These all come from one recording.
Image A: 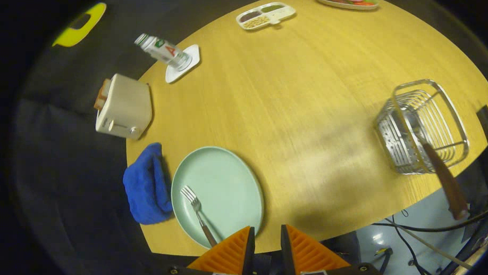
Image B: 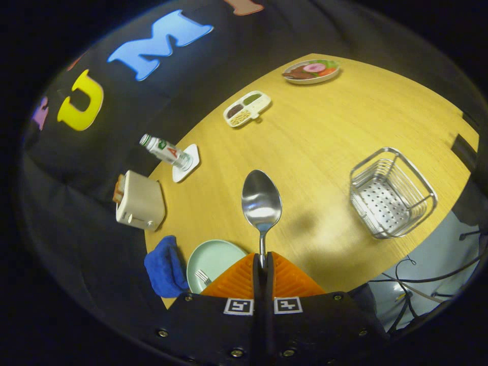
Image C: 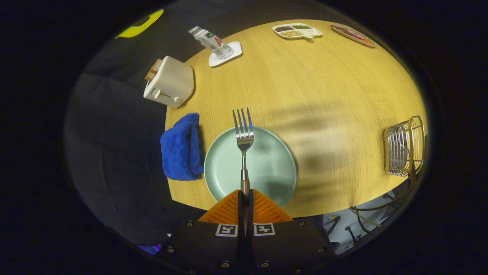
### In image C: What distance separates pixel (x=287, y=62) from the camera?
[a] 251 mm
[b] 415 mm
[a]

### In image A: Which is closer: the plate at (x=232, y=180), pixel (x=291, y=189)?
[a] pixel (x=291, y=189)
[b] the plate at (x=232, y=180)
[a]

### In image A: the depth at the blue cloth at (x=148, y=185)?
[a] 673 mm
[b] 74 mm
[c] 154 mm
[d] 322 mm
[d]

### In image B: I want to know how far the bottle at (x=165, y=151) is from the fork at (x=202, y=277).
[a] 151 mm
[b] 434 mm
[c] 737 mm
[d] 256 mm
[b]

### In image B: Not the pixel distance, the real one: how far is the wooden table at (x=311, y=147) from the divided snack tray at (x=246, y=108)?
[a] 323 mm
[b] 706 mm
[a]

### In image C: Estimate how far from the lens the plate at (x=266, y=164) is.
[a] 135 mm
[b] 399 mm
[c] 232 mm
[c]

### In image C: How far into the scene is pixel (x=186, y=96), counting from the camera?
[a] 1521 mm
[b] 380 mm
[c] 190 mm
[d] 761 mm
[b]

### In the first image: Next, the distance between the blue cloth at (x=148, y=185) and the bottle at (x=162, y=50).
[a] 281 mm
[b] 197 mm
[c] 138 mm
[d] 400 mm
[d]

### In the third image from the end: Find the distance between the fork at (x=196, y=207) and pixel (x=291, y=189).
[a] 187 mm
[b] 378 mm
[a]

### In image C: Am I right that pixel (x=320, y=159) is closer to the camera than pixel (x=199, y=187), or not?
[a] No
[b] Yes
[b]

